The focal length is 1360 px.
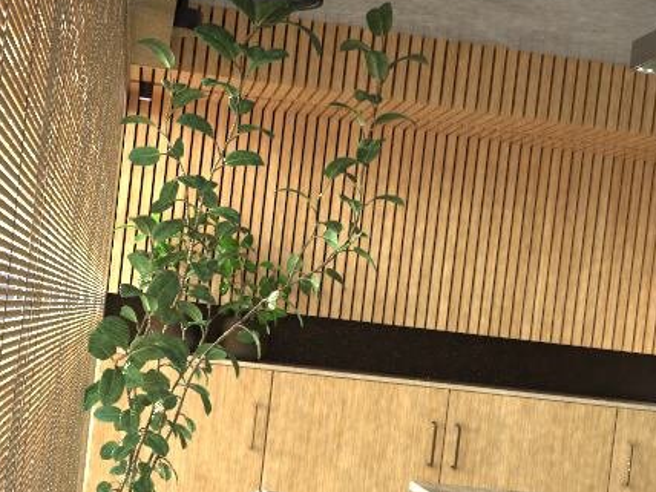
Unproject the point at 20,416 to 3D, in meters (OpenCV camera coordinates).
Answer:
(-0.57, 0.32, 2.51)

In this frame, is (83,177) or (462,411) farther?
(462,411)

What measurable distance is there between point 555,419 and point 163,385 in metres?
3.61

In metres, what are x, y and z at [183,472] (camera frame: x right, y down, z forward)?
(-0.98, 1.53, 9.07)

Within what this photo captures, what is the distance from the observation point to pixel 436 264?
9999 mm

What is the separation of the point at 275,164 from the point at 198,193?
2829mm

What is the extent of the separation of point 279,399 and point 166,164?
1.98 m

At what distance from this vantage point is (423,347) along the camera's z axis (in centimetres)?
1017

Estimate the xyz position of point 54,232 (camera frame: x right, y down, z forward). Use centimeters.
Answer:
(-61, -3, 302)

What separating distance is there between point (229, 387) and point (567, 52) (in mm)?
3118

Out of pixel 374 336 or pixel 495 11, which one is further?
pixel 374 336

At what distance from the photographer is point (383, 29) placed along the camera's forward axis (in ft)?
23.9

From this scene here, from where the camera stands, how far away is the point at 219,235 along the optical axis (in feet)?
25.3

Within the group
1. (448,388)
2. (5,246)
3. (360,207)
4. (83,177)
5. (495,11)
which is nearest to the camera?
(5,246)

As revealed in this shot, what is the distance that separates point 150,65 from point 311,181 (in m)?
1.77

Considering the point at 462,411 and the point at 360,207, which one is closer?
the point at 360,207

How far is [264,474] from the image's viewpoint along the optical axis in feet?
30.0

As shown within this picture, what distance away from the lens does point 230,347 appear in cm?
932

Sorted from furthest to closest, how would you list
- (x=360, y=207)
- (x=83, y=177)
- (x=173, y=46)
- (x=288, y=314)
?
(x=288, y=314)
(x=173, y=46)
(x=360, y=207)
(x=83, y=177)

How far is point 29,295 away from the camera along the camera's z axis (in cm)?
242

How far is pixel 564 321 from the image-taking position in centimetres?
1013

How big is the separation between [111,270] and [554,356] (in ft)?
11.1

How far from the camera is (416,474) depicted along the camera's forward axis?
30.5ft
